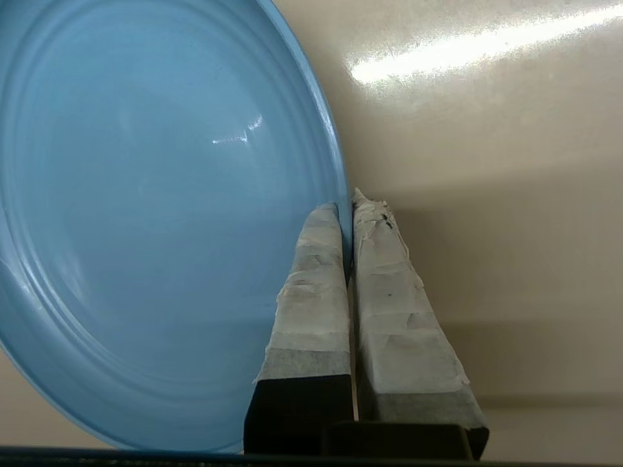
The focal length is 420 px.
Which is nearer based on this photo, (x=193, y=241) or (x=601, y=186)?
(x=601, y=186)

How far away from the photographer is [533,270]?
0.517 ft

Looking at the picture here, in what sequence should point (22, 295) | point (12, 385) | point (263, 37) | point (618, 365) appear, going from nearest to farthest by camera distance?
point (263, 37), point (618, 365), point (22, 295), point (12, 385)

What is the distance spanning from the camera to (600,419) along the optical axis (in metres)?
0.164

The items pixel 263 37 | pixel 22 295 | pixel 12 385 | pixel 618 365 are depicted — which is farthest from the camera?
pixel 12 385

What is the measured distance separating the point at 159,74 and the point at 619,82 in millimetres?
160

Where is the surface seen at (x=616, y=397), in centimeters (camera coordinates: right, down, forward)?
(11.8, 6.4, 15.9)

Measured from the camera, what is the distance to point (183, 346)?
178mm

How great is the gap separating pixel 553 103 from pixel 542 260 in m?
0.056

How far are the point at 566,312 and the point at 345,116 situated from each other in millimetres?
114

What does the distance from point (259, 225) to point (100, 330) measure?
9.1 centimetres

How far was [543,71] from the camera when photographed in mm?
141

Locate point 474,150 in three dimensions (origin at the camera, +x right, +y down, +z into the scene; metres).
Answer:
(0.060, -0.031, 0.154)

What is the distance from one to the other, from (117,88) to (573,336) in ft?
0.661

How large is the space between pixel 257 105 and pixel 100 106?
0.069 metres

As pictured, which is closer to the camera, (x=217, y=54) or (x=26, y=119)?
(x=217, y=54)

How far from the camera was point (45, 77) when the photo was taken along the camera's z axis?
0.543 feet

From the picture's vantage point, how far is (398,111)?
159 mm

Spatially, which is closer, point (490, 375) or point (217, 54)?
point (217, 54)

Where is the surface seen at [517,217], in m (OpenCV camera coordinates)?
(0.077, -0.006, 0.155)

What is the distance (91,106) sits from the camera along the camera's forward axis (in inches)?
6.59

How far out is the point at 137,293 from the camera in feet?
0.599

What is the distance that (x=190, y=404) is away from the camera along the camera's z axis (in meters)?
0.172
